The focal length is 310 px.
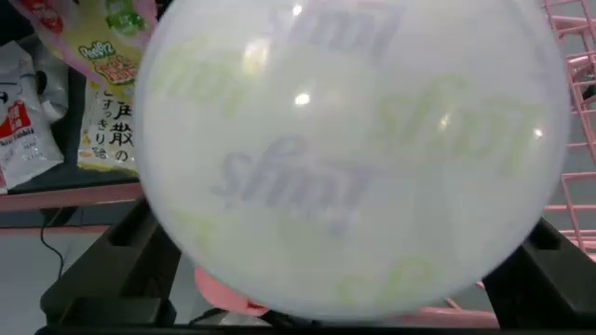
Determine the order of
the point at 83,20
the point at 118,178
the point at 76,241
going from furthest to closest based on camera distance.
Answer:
1. the point at 76,241
2. the point at 118,178
3. the point at 83,20

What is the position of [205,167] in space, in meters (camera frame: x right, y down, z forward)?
(-0.017, 0.000, 0.057)

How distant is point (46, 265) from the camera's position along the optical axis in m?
1.14

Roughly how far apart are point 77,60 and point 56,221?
0.96 meters

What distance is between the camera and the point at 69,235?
1.13m

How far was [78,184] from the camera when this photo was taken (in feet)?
1.60

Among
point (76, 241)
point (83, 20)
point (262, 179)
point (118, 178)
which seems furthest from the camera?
point (76, 241)

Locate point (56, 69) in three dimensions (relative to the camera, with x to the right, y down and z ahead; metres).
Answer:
(-0.411, -0.175, 0.529)

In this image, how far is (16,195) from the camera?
1.756 ft

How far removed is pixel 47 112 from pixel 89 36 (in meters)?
0.30

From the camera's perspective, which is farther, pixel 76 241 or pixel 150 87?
pixel 76 241

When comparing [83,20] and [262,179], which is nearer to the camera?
[262,179]

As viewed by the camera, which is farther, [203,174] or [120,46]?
[120,46]

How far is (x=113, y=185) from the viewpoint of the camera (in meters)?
0.47

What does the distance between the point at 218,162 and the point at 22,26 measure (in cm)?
70.2

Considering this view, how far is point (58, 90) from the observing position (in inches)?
20.40

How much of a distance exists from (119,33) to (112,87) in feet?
0.34

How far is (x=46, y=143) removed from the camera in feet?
1.63

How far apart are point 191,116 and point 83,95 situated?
1.948ft

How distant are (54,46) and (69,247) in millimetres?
1086

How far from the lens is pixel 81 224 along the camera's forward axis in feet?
3.34

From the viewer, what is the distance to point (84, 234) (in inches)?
44.08

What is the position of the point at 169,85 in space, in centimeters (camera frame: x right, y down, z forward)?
(-2.4, -1.6, 5.8)
